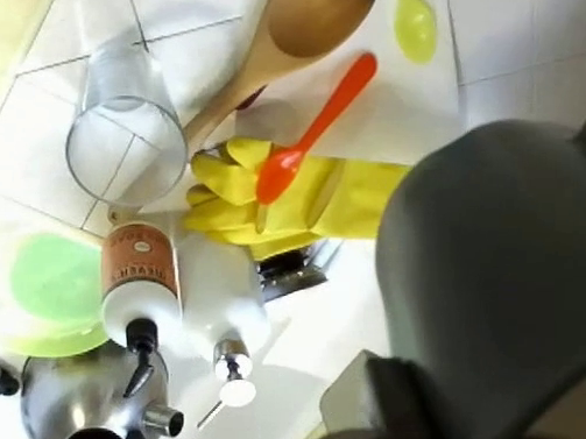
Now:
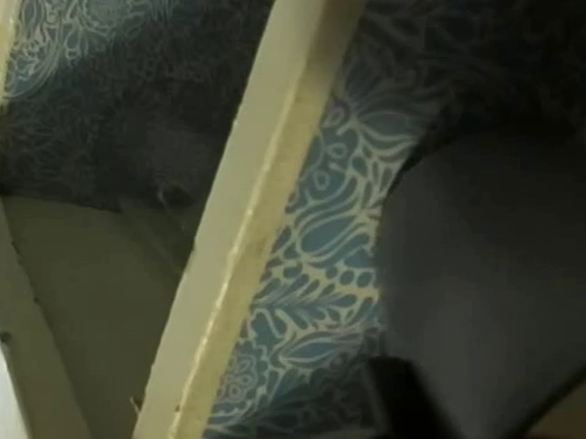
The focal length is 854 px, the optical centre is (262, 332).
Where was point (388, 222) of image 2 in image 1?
out of view
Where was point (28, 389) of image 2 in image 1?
out of view
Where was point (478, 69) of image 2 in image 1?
out of view
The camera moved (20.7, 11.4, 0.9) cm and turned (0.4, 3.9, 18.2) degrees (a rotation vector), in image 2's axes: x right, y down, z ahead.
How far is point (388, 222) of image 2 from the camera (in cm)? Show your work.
Match in image 1: out of view, so can't triangulate
Estimated depth ~ 20.4 cm
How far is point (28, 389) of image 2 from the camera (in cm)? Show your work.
Match in image 1: out of view, so can't triangulate
Estimated depth ~ 28.9 cm
